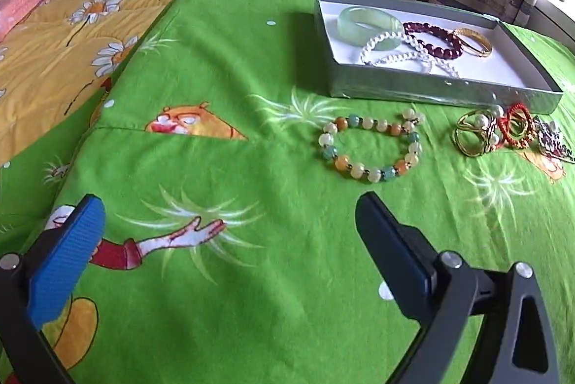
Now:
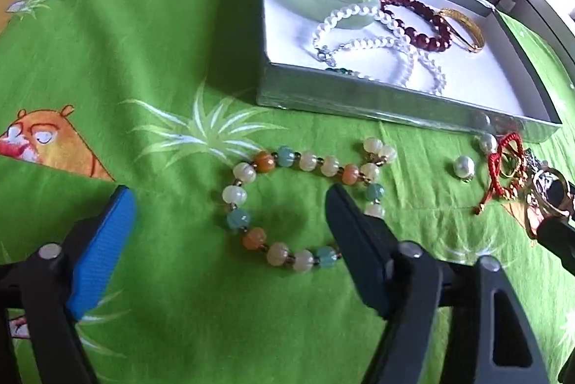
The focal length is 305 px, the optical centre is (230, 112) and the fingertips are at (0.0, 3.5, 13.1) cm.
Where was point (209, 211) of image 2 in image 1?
[311, 152]
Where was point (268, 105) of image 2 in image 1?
[337, 96]
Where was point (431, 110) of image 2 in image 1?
[449, 90]
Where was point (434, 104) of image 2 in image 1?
[451, 85]
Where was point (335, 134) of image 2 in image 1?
[383, 110]
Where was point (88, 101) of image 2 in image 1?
[219, 99]
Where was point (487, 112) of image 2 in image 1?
[493, 88]
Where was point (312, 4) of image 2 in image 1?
[356, 36]
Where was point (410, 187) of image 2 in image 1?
[439, 138]
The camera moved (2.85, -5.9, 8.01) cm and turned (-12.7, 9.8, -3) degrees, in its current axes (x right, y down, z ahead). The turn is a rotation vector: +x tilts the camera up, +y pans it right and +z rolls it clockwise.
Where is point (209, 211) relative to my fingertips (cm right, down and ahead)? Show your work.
In image 1: (311, 152)
Lens distortion: small
Corrected for the turn = (311, 152) rotated by (12.7, -9.8, 3) degrees = (256, 86)
Parallax in y = 86 − 211 = -125 px
Pixels from centre = 86 − 112 = -26 px
Depth = (focal length × move down − pixels from centre × move ahead) ÷ parallax = (305 × (-5.9) − (-26) × 8.01) ÷ (-125) = (-1799.5 − (-208.26)) ÷ (-125) = -1591.24 ÷ (-125) = 12.7 cm
Right of the camera ≈ -0.9 cm
Down from the camera ≈ 4.3 cm
From the fingertips = (right, down, depth) − fingertips = (-0.9, 4.3, 12.7) − (0.0, 3.5, 13.1) = (-0.9, 0.8, -0.4) cm
Between the fingers? yes
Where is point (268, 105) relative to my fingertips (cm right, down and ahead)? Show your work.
In image 1: (337, 96)
Lens distortion: small
Corrected for the turn = (337, 96) rotated by (12.7, -9.8, 3) degrees = (286, 33)
Parallax in y = 33 − 105 = -72 px
Pixels from centre = 33 − 112 = -79 px
Depth = (focal length × move down − pixels from centre × move ahead) ÷ parallax = (305 × (-5.9) − (-79) × 8.01) ÷ (-72) = (-1799.5 − (-632.79)) ÷ (-72) = -1166.71 ÷ (-72) = 16.2 cm
Right of the camera = (x − centre x) × depth ÷ focal length = (268 − 230) × 16.2 ÷ 305 = 2.0 cm
Down from the camera = (y − centre y) × depth ÷ focal length = (105 − 112) × 16.2 ÷ 305 = -0.4 cm
From the fingertips = (right, down, depth) − fingertips = (2.0, -0.4, 16.2) − (0.0, 3.5, 13.1) = (2.0, -3.9, 3.1) cm
Between the fingers? no
